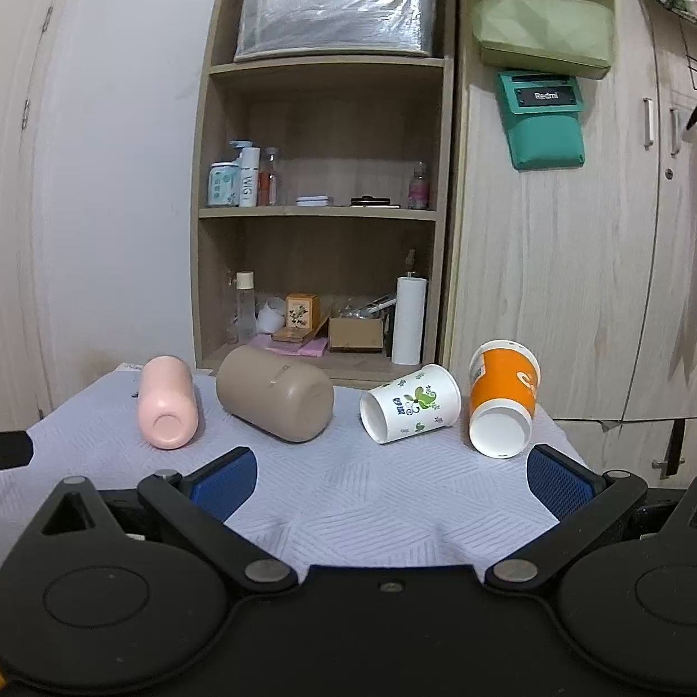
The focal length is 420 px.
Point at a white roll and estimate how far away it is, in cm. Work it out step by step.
Pixel: (412, 288)
Endpoints: (405, 364), (412, 276)
Size in the image = √((412 - 405)² + (364 - 276)²) = 88 px
Real size ≈ 18.3 cm
Depth = focal length · real size / size in the image = 420 · 18.3 / 88 = 87.3 cm
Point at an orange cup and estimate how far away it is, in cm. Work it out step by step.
Pixel: (503, 369)
Endpoints: (470, 398), (536, 398)
Size in the image = 536 - 470 = 66 px
Real size ≈ 6.7 cm
Depth = focal length · real size / size in the image = 420 · 6.7 / 66 = 42.6 cm
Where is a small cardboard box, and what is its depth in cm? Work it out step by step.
Pixel: (350, 334)
Endpoints: (329, 333), (382, 335)
Size in the image = √((382 - 329)² + (335 - 333)²) = 53 px
Real size ≈ 11.7 cm
Depth = focal length · real size / size in the image = 420 · 11.7 / 53 = 92.7 cm
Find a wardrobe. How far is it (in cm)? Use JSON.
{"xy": [581, 265], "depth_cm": 68.5}
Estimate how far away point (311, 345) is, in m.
0.923
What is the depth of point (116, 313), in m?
1.159
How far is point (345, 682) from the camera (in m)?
0.037
